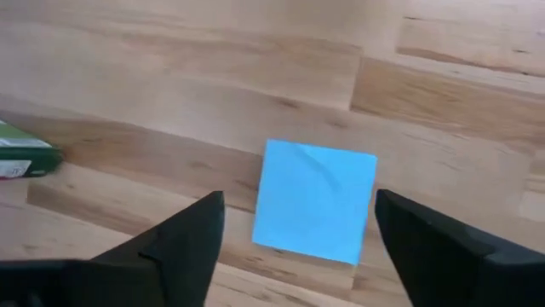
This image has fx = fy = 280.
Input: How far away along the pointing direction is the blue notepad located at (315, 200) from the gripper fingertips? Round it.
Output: 0.07 m in the pointing direction.
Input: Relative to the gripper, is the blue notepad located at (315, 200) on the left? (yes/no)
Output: No.
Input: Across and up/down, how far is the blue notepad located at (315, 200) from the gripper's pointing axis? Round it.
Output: The gripper should go 0.02 m to the right and 0.04 m down.
